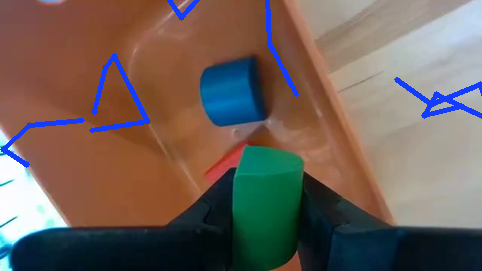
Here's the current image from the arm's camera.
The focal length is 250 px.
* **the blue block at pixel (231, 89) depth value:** 132 millimetres.
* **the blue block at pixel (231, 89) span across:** 35 millimetres.
